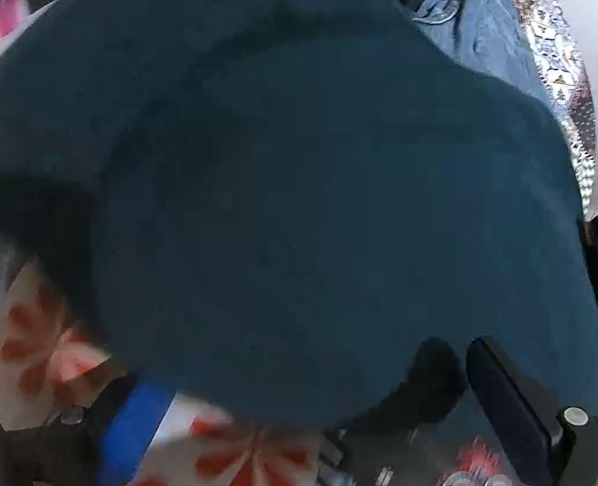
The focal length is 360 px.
How far back from the lens is the point at <298, 19>? A rough figure will do. Spell it out.
one hundred sixteen millimetres
Distance of the point at <211, 10> from the lens? A rough figure will do. Spell it out.
ninety-eight millimetres
Distance from the point at <37, 378> to the point at <544, 436>? A rough figure will do. Spell it out.
one hundred thirty-seven millimetres
Let me know the depth of the point at <591, 48>. A rough figure will do. Spell it out.
one thousand fourteen millimetres
what depth is the point at <37, 378> at
A rough figure will do. Spell it out.
eighty-five millimetres
